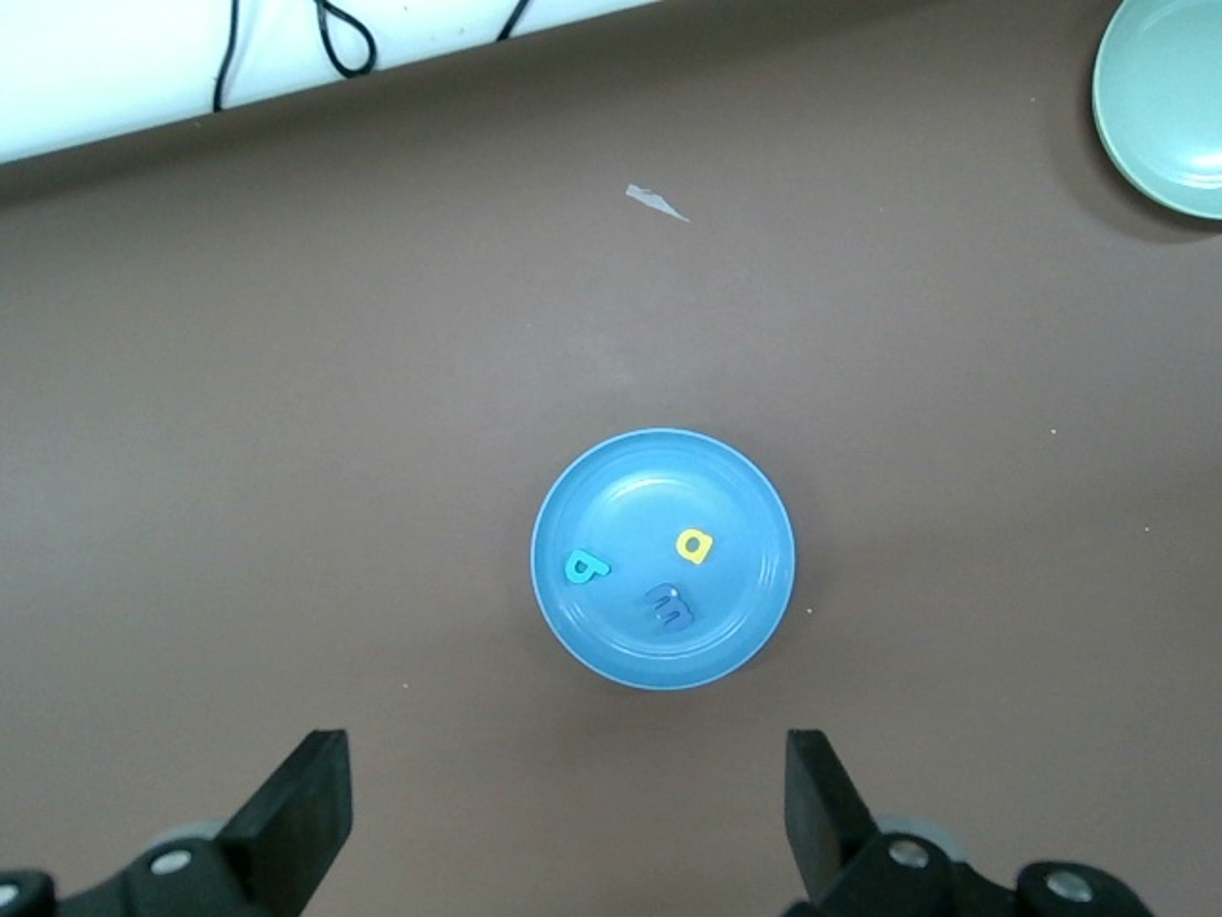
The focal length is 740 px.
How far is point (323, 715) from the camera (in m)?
0.597
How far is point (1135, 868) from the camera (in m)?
0.567
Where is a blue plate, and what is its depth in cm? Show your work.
Location: (663, 533)
Edges: (531, 559), (793, 559)
Span in the image = 793 - 531 = 262 px
Real span ≈ 19.7 cm
Distance = focal length · real span / span in the image = 740 · 19.7 / 262 = 55.6 cm
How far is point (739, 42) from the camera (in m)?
0.569
